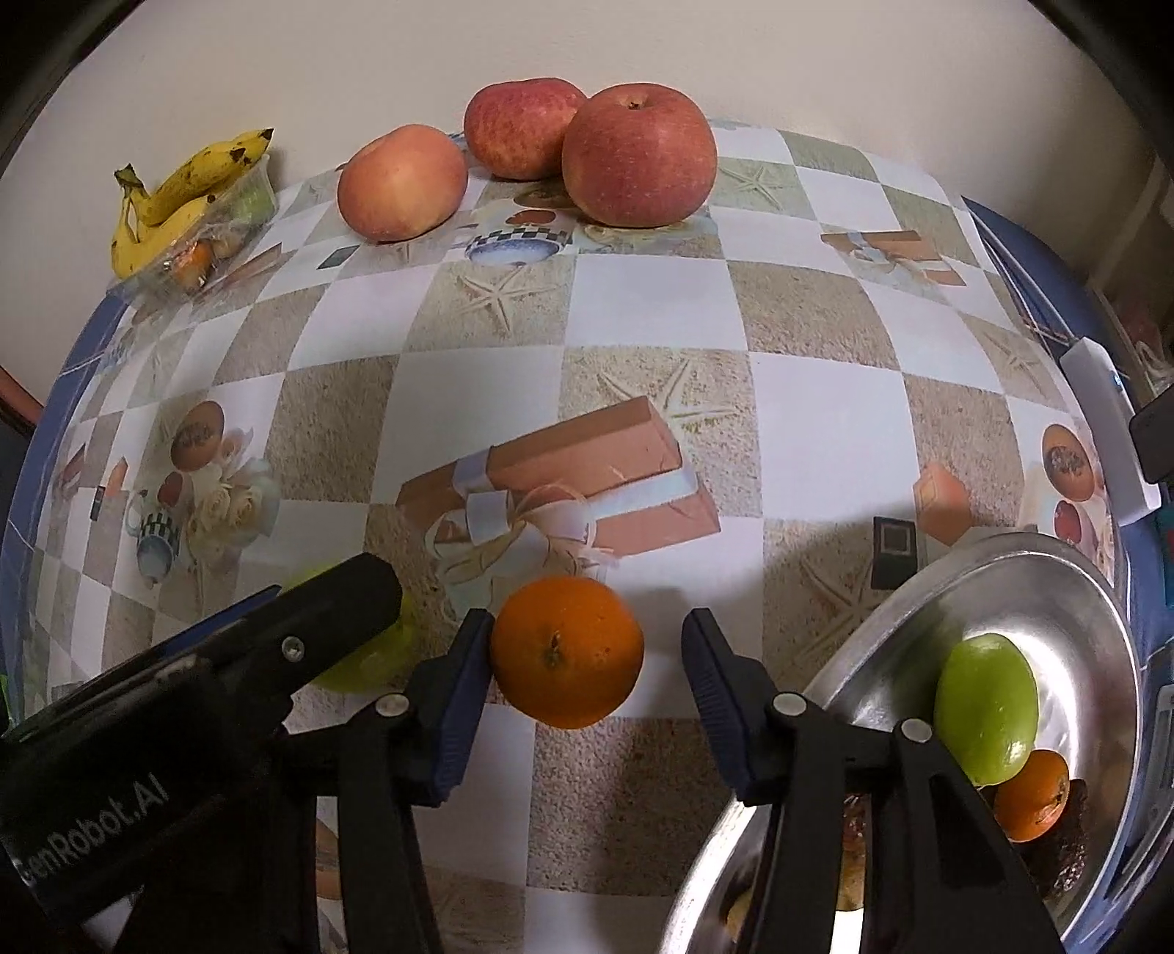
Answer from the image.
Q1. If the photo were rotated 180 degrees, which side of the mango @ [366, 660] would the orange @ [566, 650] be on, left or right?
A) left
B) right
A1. A)

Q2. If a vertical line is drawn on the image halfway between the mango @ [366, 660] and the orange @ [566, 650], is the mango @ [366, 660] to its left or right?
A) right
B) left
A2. B)

